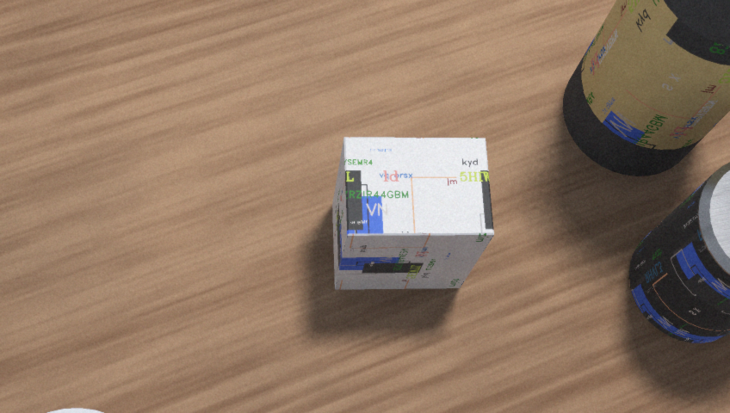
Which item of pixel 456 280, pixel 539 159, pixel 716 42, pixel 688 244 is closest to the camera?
pixel 716 42

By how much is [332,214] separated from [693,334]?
0.218 metres

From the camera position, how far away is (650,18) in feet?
1.613

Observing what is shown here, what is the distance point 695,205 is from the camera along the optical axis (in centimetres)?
49.7

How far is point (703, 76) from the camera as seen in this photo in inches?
19.55

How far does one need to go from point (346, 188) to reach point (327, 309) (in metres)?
0.102

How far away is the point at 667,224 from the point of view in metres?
0.536

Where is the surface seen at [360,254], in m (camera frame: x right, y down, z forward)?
(-0.002, 0.025, 0.509)

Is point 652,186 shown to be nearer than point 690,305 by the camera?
No

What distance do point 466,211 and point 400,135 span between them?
0.426 ft

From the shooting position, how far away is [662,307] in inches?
21.77

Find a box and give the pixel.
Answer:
(410, 212)

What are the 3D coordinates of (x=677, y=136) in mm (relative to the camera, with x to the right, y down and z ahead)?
(178, -40, 560)

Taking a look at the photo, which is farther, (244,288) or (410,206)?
(244,288)

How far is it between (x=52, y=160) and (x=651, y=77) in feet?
1.127

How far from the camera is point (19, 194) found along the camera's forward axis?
0.572m

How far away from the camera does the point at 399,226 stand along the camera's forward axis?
0.485 m

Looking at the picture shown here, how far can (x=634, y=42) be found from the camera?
513 mm
